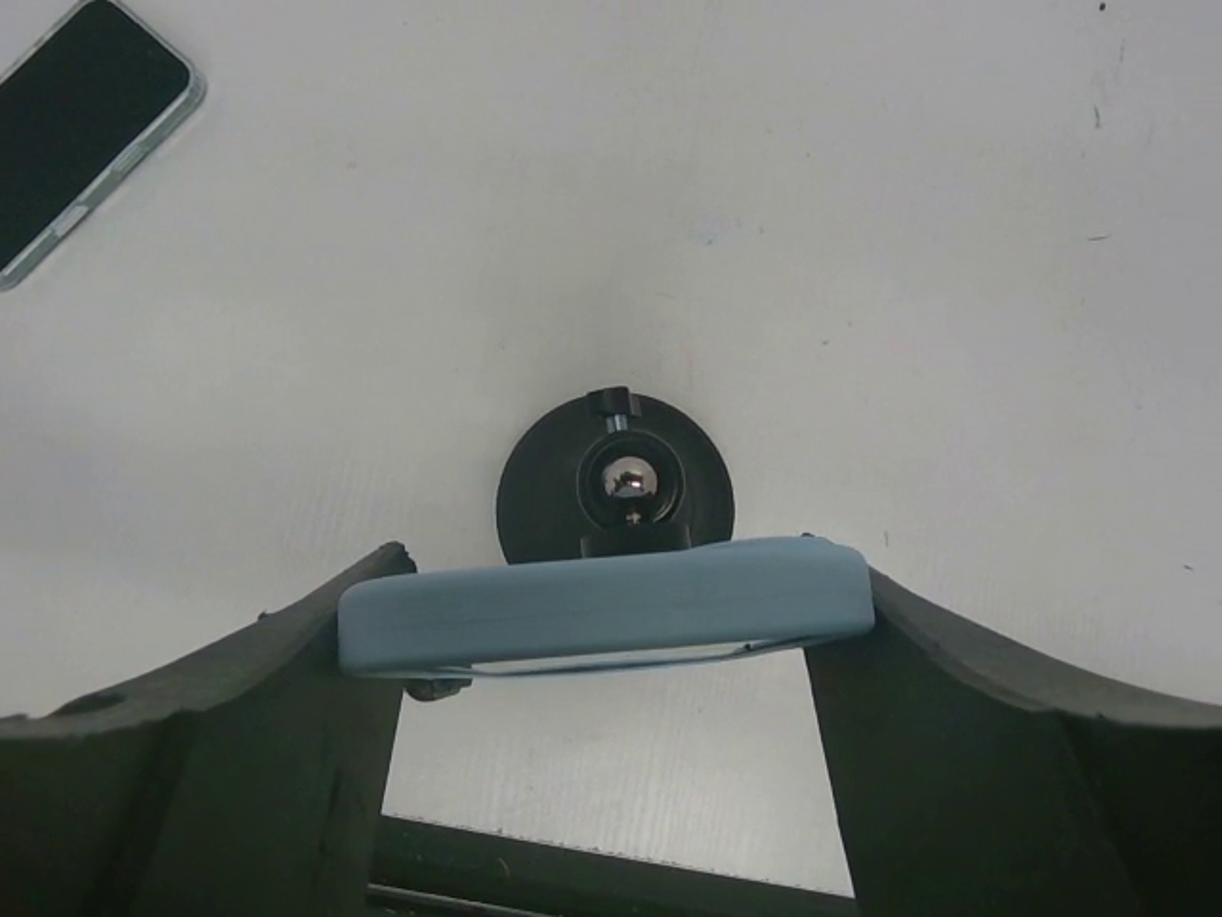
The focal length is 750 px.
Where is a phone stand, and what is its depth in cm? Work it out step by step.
Pixel: (550, 480)
Endpoints: (501, 481), (721, 462)
Size in the image = sqrt((721 - 501)^2 + (481 - 462)^2) = 221 px
Actual size ≈ 10.4 cm
Distance from the camera = focal length * actual size / size in the image = 750 * 10.4 / 221 = 35.3 cm
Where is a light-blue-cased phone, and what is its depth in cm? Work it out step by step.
Pixel: (571, 616)
Endpoints: (338, 640), (872, 586)
Size in the image = sqrt((872 - 338)^2 + (640 - 586)^2) = 537 px
Actual size ≈ 7.5 cm
Distance from the camera = focal length * actual size / size in the image = 750 * 7.5 / 537 = 10.5 cm
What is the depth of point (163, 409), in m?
0.36
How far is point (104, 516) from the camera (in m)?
0.35
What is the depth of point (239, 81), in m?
0.38
